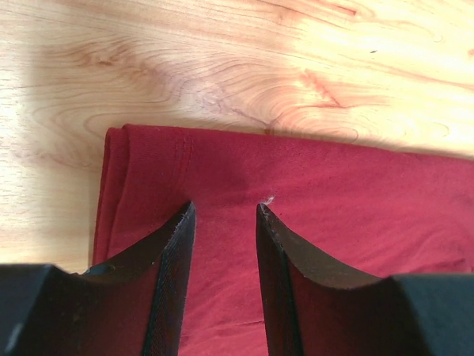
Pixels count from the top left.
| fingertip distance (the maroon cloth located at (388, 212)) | 138 mm |
